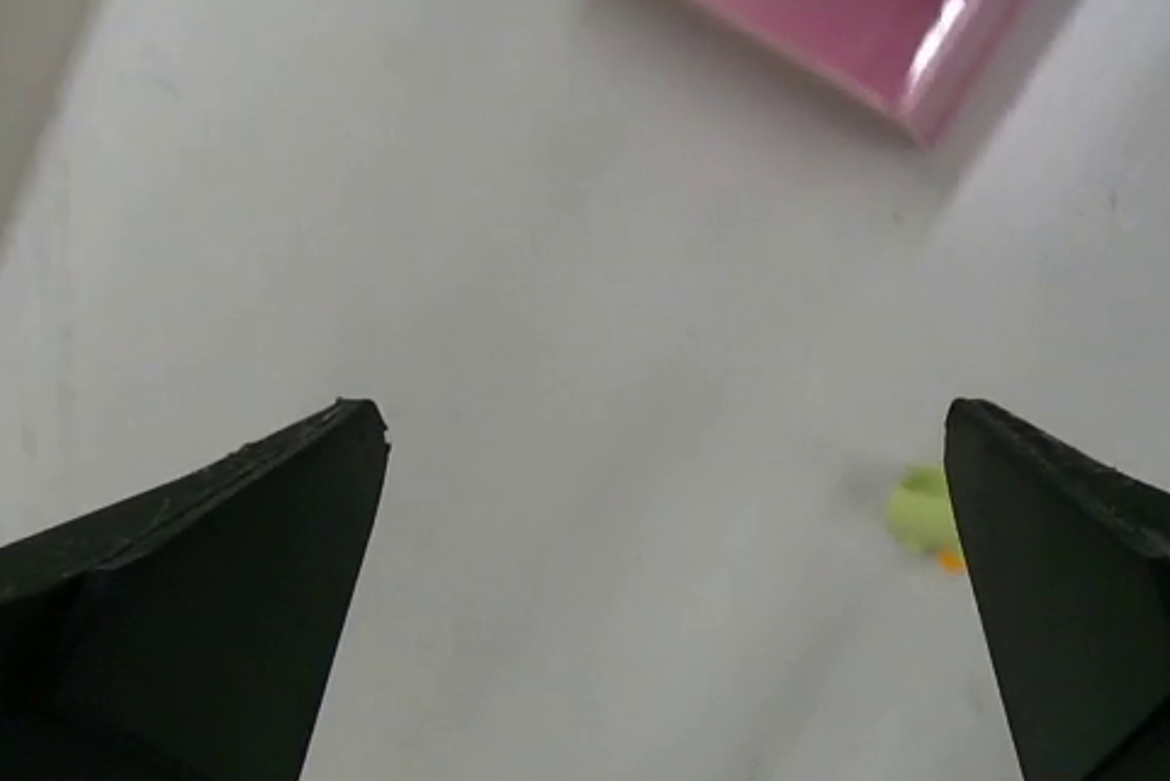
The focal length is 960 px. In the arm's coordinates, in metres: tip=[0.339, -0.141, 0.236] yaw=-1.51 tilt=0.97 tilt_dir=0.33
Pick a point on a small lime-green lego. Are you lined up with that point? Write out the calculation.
Small lime-green lego: pixel (920, 521)
Where the gripper would land if it went straight down: (896, 378)
Gap right in the picture: about 0.013 m
Gap up in the picture: about -0.046 m
Picture right, in the arm's axes = (cos(yaw), sin(yaw)) = (cos(-1.51), sin(-1.51)) = (0.061, -0.998)
Picture up, in the arm's axes = (-sin(yaw), cos(yaw)) = (0.998, 0.061)
Move = gap right * picture right + gap up * picture up = 0.013 * (0.061, -0.998) + (-0.046) * (0.998, 0.061) = (-0.045, -0.016) m
Target = tip + move = (0.339, -0.141) + (-0.045, -0.016) = (0.294, -0.157) m
Length of the move = sqrt((-0.045)^2 + (-0.016)^2) = 0.048 m
Lined up (within 0.02 m)? 0.048 >= 0.02, so no
